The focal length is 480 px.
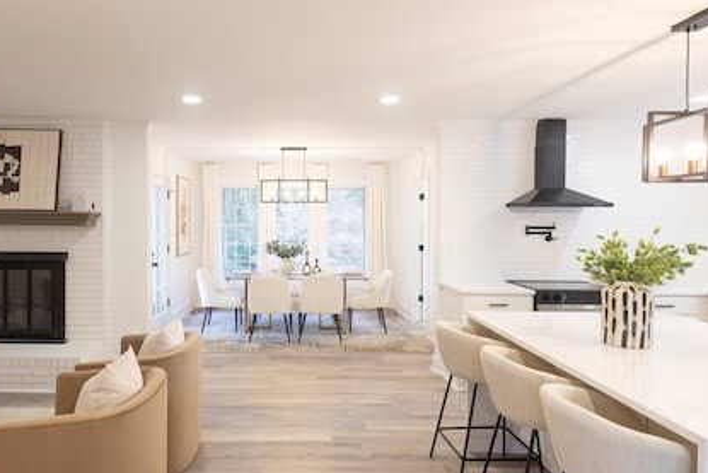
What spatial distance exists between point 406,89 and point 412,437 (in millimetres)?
2581

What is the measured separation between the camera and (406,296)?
26.2 ft

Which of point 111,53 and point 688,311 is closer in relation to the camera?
point 111,53

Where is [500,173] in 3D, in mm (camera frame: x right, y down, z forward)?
(1459, -659, 5198)

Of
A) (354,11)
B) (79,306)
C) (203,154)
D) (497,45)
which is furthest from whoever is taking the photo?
(203,154)

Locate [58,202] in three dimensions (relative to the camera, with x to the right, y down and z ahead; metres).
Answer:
(-3.04, -0.35, 4.51)

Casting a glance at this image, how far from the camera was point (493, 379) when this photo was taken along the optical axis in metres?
2.45

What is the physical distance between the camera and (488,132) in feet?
16.9

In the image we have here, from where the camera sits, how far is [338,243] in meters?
8.56

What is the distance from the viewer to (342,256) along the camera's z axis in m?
8.59

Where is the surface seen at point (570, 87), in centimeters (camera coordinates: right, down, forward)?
(161, -114, 392)

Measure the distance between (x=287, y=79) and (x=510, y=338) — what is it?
7.22ft

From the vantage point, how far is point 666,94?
4.23m

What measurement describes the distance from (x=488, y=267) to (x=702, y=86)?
223 cm

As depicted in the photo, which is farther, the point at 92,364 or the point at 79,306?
the point at 79,306

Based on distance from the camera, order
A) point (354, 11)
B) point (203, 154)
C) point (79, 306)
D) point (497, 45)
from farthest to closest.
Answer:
point (203, 154)
point (79, 306)
point (497, 45)
point (354, 11)

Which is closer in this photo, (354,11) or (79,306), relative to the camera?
(354,11)

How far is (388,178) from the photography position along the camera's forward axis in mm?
8507

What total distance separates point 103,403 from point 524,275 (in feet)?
14.1

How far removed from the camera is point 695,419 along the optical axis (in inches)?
66.4

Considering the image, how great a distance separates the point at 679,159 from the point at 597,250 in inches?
47.5

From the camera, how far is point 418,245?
24.3ft

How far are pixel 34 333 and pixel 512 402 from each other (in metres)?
4.48
